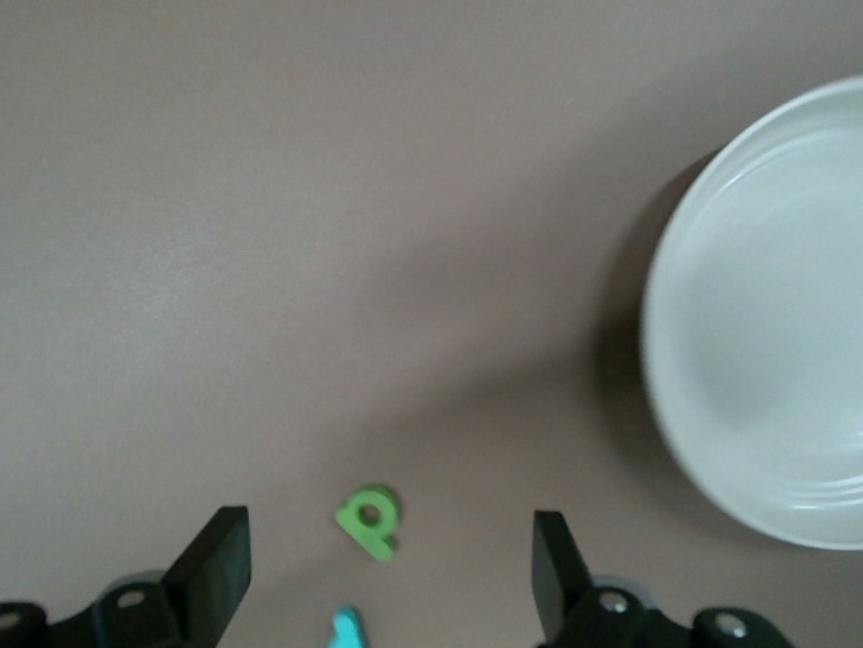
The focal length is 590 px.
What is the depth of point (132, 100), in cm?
25.0
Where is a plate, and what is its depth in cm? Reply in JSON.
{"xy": [780, 301], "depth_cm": 26.0}
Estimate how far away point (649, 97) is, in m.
0.254
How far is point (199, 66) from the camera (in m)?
0.249
